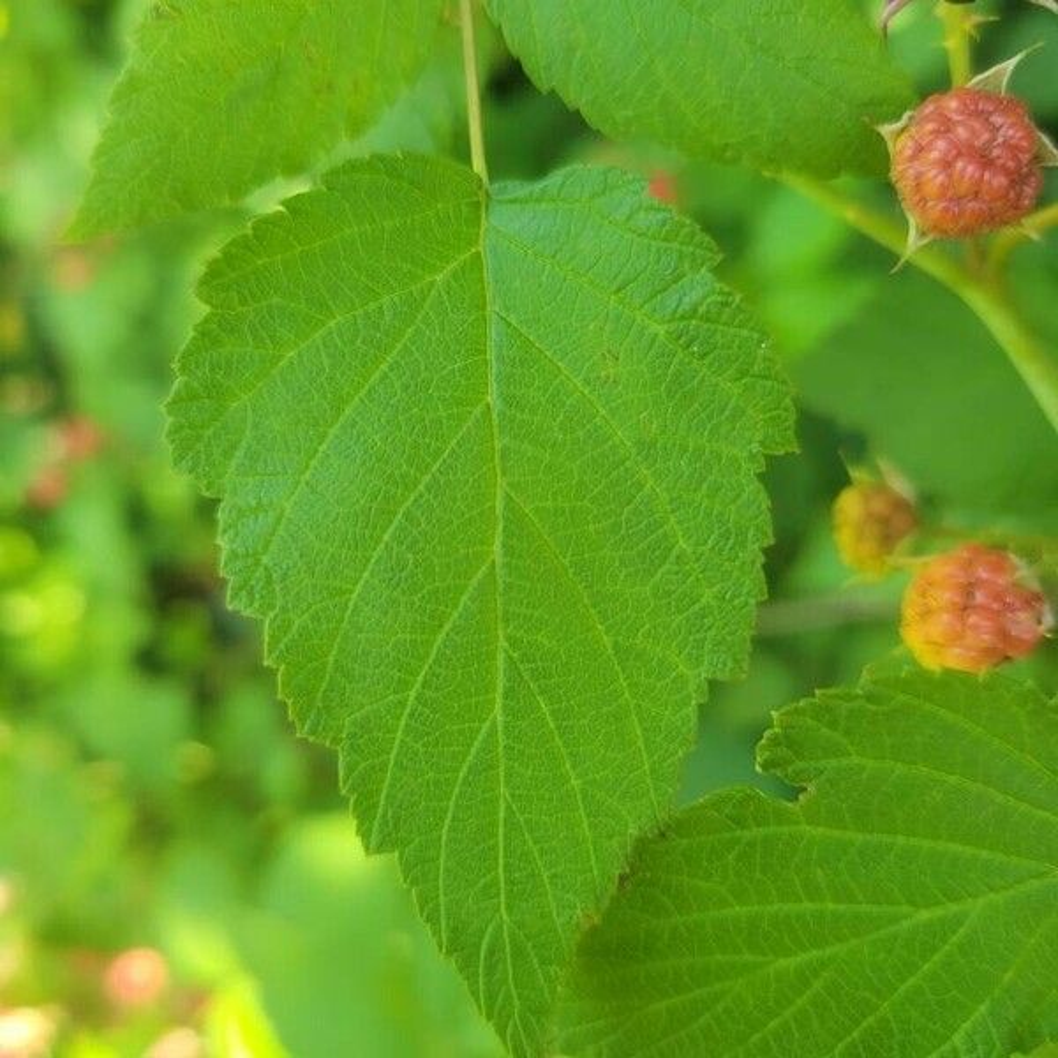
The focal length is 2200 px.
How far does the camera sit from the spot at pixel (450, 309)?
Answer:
7.0 inches
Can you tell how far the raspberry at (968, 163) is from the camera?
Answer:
6.8 inches
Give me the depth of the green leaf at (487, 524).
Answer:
6.8 inches
